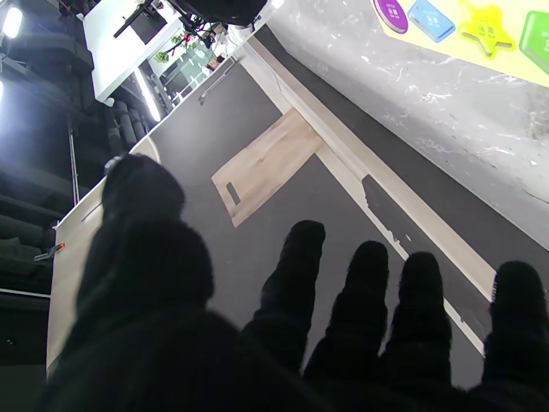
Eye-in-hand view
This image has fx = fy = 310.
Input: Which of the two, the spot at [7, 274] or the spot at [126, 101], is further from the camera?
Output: spot at [126, 101]
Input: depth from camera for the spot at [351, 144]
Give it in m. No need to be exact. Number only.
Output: 0.69
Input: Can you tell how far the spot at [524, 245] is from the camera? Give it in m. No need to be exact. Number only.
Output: 0.43
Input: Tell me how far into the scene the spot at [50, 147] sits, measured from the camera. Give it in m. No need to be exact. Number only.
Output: 2.66
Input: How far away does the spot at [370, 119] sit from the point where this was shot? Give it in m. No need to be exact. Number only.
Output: 0.68
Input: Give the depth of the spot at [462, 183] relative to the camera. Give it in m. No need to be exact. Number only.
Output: 0.50
